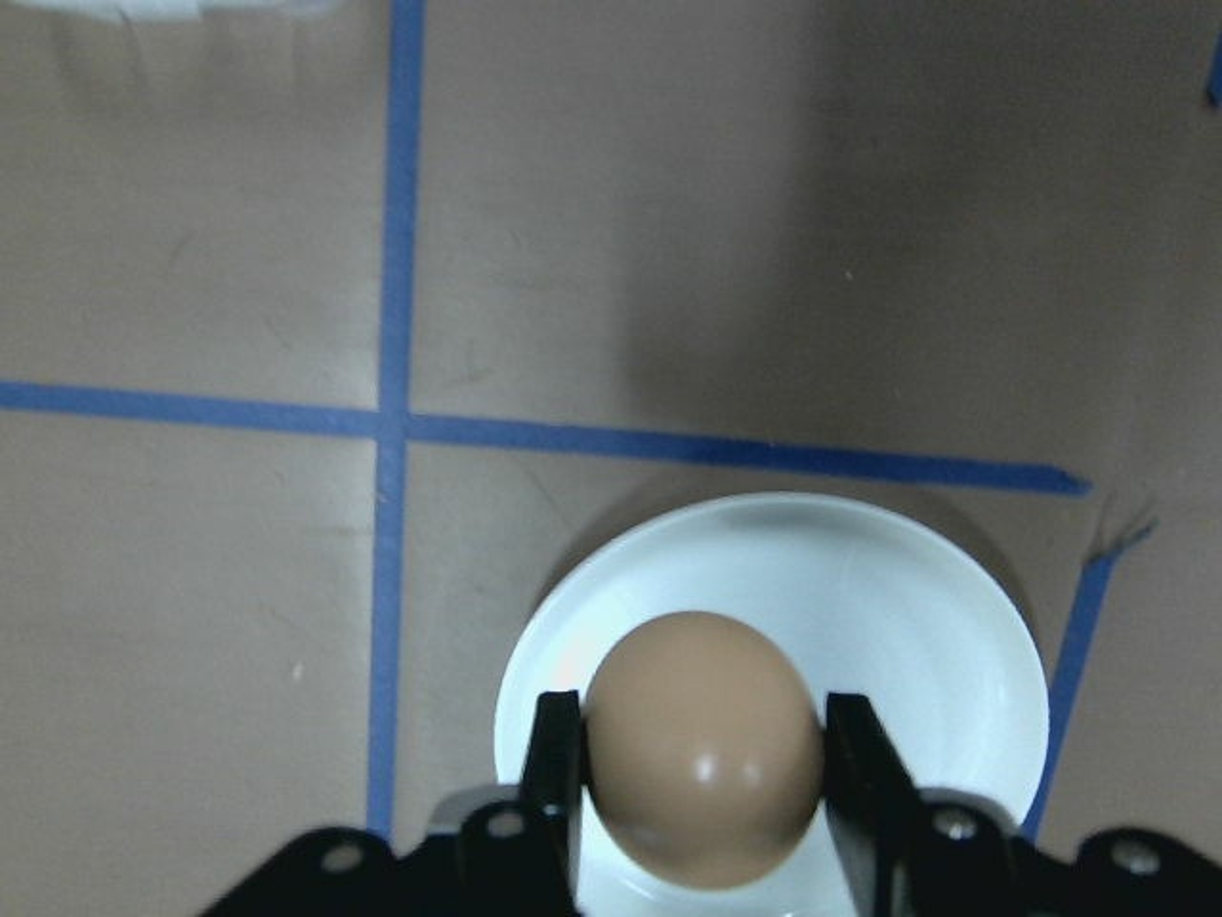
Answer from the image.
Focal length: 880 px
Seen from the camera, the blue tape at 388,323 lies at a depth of 0.277 metres.
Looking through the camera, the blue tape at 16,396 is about 0.286 metres away.
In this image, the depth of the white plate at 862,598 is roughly 0.290 metres.
